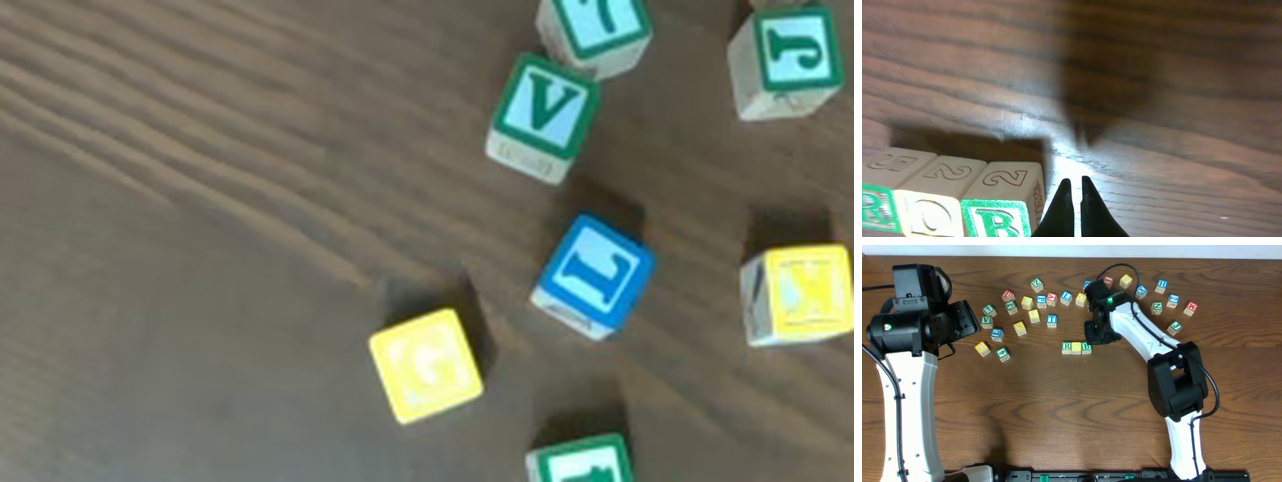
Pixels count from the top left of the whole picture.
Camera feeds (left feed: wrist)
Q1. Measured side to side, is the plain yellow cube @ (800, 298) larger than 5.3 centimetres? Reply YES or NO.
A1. NO.

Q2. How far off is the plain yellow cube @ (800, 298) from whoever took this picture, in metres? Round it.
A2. 0.36 metres.

